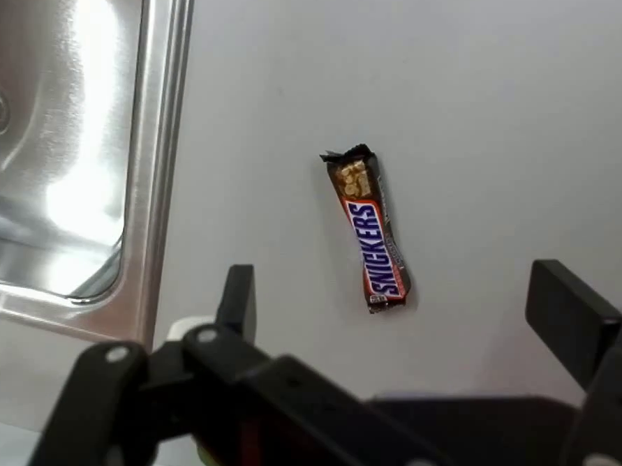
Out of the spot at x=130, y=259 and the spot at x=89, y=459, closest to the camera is the spot at x=89, y=459.
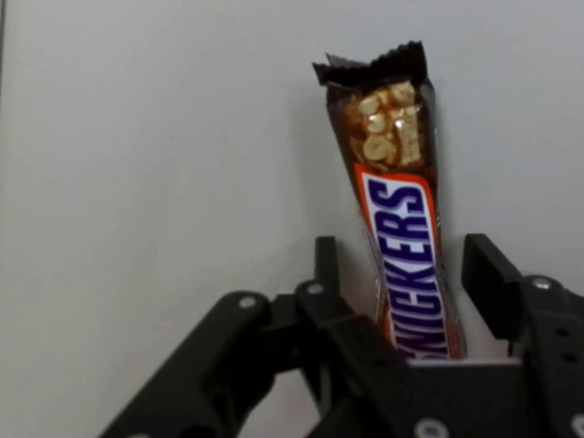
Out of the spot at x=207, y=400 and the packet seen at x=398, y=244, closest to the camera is the spot at x=207, y=400.
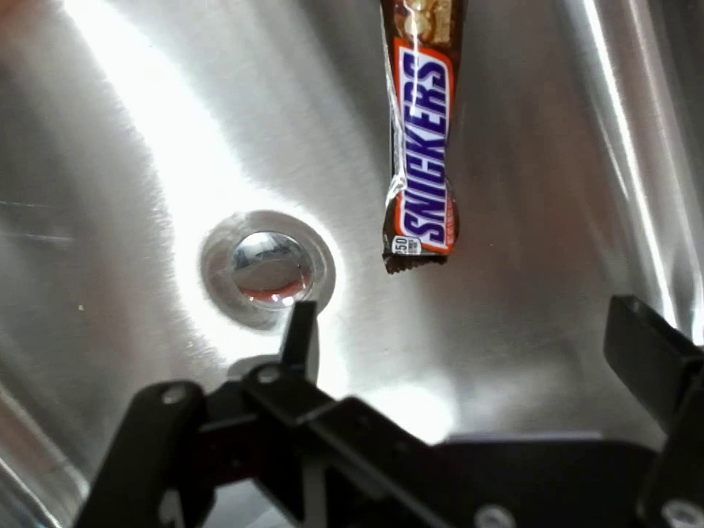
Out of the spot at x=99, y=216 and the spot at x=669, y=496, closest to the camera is the spot at x=669, y=496.
